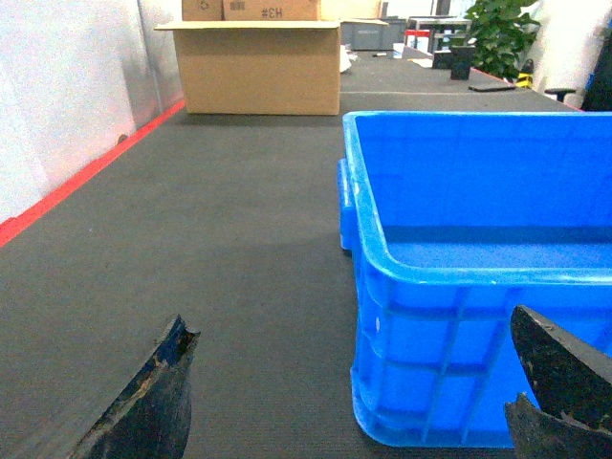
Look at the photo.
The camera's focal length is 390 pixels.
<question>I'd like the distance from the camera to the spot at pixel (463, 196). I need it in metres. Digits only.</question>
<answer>0.522</answer>
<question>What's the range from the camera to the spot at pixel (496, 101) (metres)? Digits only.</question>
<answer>1.318</answer>
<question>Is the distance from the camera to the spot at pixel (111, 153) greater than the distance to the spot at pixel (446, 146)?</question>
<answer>Yes.</answer>
